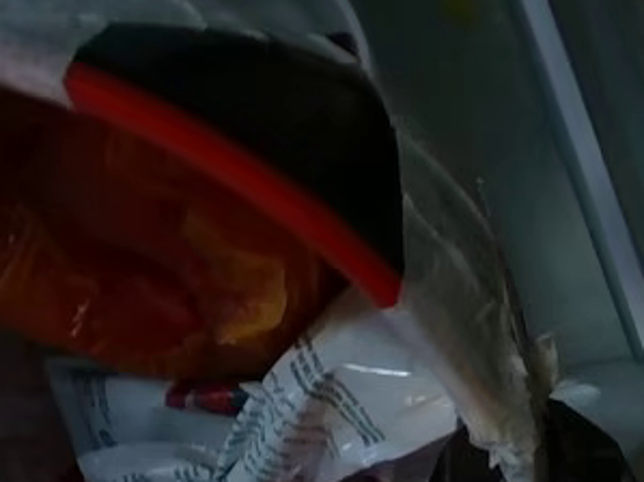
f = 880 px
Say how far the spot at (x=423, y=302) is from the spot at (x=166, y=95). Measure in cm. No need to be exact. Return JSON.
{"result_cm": 3}
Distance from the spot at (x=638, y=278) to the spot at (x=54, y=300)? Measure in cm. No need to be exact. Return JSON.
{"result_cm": 35}
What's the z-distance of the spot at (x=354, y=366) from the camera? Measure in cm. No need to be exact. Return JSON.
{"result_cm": 12}
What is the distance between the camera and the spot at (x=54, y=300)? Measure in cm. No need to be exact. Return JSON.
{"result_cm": 14}
